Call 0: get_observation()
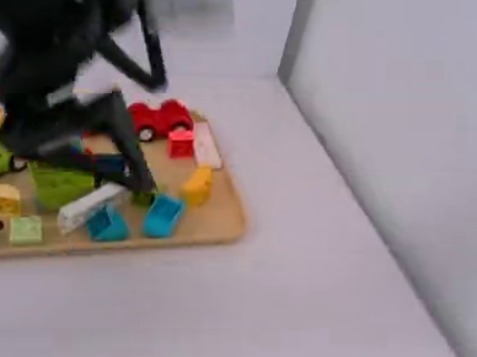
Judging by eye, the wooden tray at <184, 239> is 546 millimetres from the camera.
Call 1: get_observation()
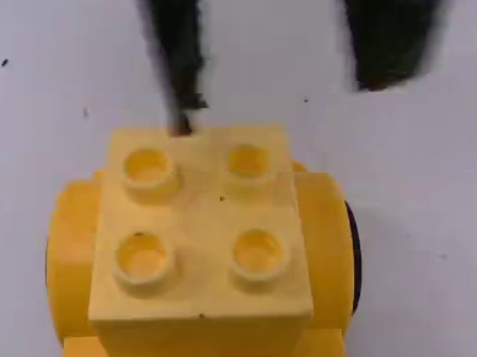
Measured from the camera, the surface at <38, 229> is 123 millimetres away.
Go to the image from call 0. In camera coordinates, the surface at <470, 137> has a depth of 533 millimetres.
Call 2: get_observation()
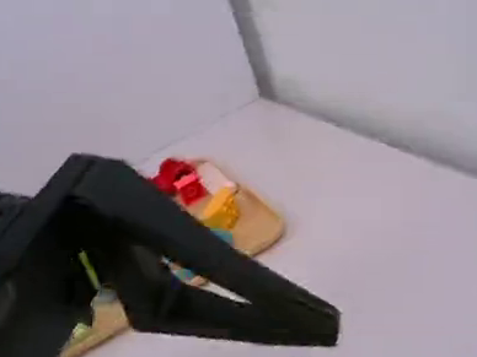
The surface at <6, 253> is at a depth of 116 millimetres.
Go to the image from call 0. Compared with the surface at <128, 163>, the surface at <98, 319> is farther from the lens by 180 millimetres.
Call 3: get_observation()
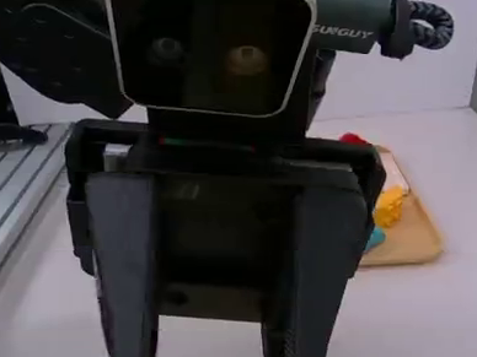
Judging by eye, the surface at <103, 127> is 153 millimetres from the camera.
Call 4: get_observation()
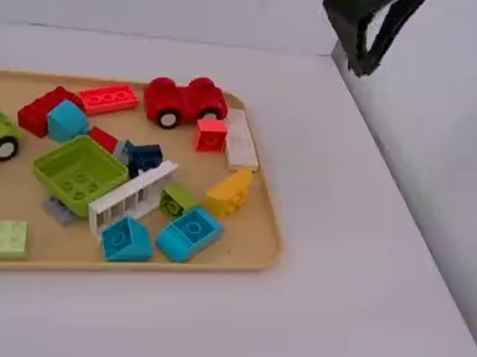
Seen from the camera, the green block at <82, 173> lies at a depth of 448 millimetres.
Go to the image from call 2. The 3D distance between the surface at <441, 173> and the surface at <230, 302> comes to 442 millimetres.
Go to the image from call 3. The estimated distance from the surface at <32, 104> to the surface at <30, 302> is 451 millimetres.
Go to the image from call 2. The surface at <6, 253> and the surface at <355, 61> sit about 591 millimetres from each other.
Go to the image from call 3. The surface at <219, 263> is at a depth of 162 millimetres.
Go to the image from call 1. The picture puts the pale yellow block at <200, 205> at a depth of 77 millimetres.
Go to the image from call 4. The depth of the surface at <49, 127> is 495 millimetres.
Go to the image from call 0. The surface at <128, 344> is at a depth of 440 millimetres.
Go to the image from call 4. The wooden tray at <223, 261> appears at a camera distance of 450 millimetres.
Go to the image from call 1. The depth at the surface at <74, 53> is 165 millimetres.
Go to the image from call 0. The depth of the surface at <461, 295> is 538 millimetres.
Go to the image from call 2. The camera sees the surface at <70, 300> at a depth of 142 millimetres.
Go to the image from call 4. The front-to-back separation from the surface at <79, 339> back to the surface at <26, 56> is 234 millimetres.
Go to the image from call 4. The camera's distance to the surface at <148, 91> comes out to 568 millimetres.
